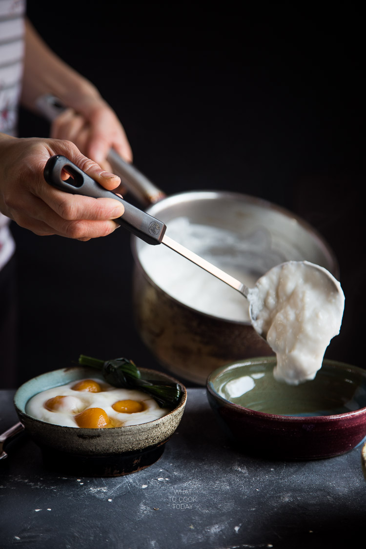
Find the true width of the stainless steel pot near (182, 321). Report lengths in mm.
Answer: 197 mm wide.
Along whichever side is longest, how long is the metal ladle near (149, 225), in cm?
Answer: Estimated 25.4 cm.
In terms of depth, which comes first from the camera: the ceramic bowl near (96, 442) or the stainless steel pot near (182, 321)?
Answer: The ceramic bowl is nearer.
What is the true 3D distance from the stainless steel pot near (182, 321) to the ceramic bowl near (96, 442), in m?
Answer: Around 0.181 m, point to point.
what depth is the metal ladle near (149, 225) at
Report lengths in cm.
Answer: It's about 62.7 cm away.
